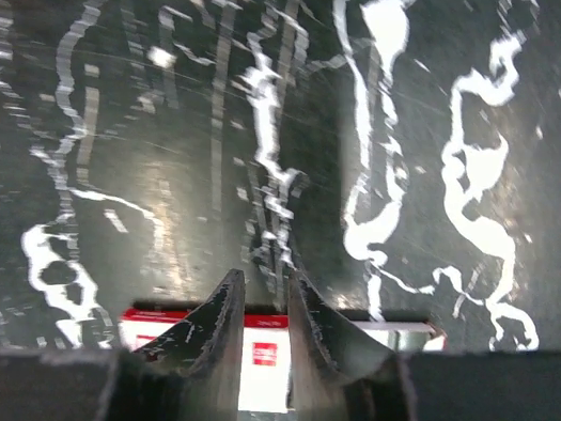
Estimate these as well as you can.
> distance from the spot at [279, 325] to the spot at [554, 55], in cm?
Best guess: 14 centimetres.
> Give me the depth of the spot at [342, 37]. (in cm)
Looks like 15 centimetres.
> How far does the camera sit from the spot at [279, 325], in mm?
The camera is 164 millimetres from the spot at [279, 325].
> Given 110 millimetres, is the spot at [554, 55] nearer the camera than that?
No.
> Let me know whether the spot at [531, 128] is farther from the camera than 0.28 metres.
No.
